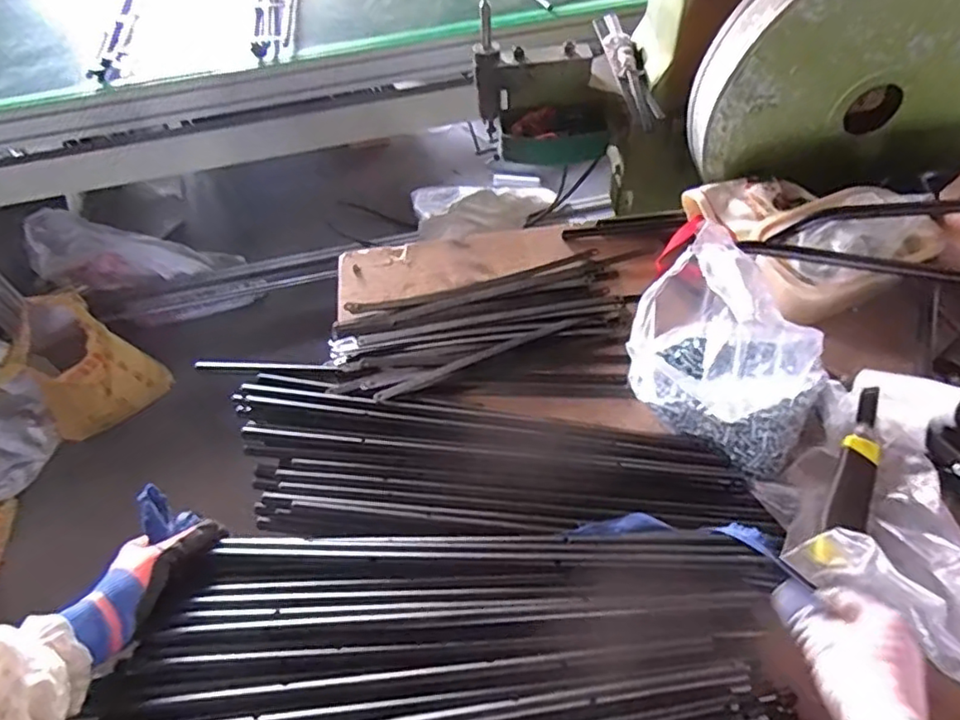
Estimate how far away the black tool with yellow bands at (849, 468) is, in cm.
56.7
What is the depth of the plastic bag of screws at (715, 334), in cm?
60.4
